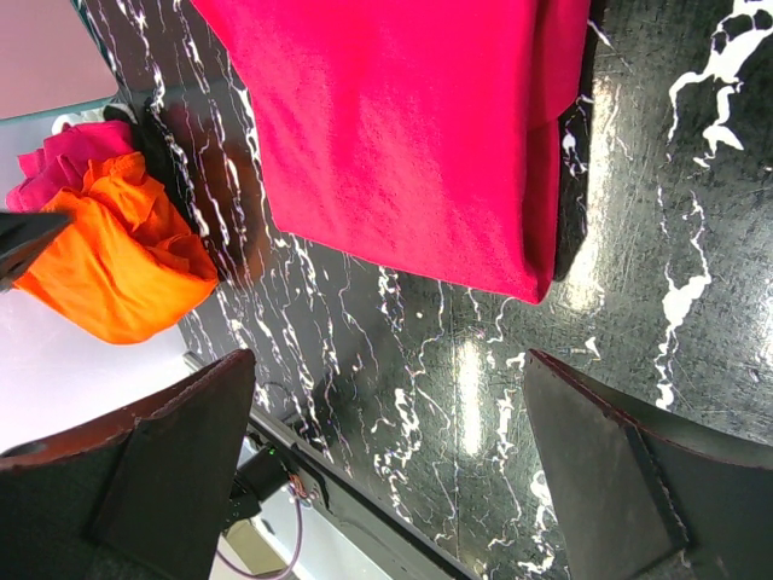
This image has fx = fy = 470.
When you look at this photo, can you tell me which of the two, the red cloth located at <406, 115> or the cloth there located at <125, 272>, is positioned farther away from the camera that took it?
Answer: cloth there
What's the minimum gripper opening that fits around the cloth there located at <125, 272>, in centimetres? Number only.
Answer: 17.6
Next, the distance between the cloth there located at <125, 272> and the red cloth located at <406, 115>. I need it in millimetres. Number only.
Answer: 421
